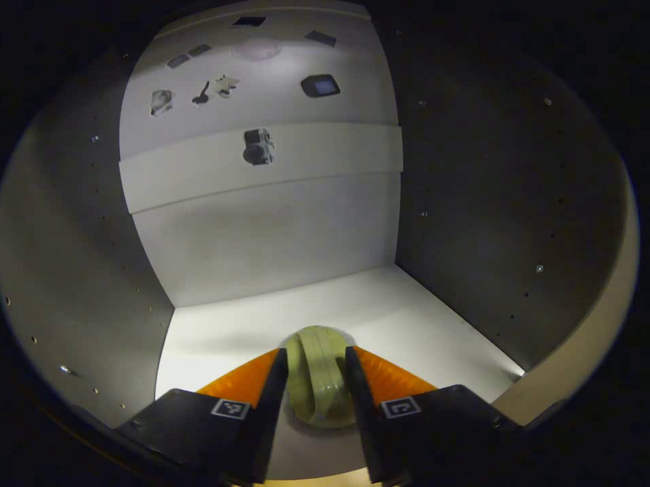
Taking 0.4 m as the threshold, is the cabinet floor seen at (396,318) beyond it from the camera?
no

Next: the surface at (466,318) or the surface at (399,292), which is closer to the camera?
surface at (466,318)

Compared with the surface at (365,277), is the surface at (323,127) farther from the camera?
no

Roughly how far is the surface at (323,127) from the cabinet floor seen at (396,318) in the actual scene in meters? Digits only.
0.270

